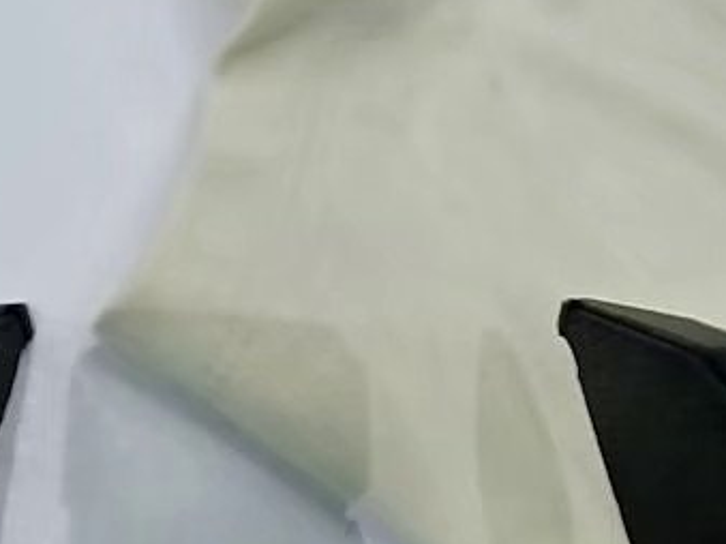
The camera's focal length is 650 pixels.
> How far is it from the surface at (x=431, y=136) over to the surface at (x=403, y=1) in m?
Best guess: 0.027 m.
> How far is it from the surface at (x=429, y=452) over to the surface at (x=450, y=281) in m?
Best guess: 0.033 m.
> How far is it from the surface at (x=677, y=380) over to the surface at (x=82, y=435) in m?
Best guess: 0.087 m.
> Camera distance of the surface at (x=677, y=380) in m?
Looks like 0.072 m.
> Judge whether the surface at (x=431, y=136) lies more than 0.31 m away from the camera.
No
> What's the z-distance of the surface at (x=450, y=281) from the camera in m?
The surface at (x=450, y=281) sits about 0.124 m away.
